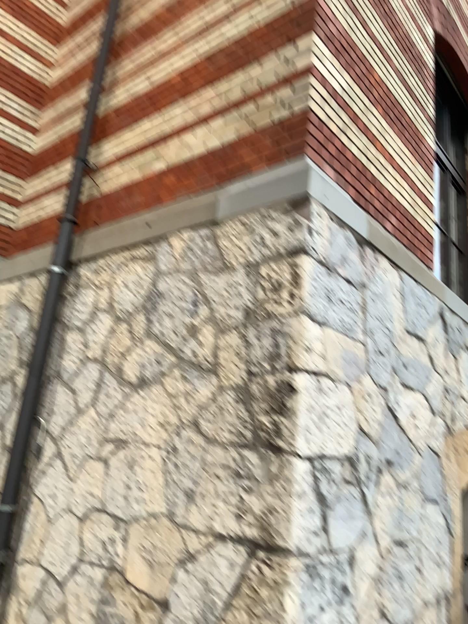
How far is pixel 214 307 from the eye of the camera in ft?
8.66

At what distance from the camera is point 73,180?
159 inches

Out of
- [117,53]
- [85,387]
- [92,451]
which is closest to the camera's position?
[92,451]

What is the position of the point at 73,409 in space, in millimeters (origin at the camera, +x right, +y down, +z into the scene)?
(-1011, 658, 3268)

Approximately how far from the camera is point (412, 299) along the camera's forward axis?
3393 millimetres

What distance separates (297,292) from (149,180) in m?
1.65

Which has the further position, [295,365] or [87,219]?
[87,219]

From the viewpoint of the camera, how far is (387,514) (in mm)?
2770

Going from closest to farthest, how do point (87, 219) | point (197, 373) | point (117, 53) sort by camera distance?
1. point (197, 373)
2. point (87, 219)
3. point (117, 53)

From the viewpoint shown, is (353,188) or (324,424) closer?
(324,424)

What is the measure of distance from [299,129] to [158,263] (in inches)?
43.2

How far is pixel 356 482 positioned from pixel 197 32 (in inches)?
126

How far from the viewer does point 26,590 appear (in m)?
3.00

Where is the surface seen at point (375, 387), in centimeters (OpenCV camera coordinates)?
(78, 45, 284)

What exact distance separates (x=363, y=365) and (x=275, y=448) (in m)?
0.75

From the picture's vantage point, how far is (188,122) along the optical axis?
11.3 feet

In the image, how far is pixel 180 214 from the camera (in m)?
3.06

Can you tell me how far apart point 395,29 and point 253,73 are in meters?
1.62

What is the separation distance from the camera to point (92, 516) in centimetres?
283

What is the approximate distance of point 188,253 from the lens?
2924mm

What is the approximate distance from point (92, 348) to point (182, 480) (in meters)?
1.20

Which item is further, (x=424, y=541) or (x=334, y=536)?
(x=424, y=541)

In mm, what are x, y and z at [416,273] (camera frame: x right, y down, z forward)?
(1219, -215, 3432)
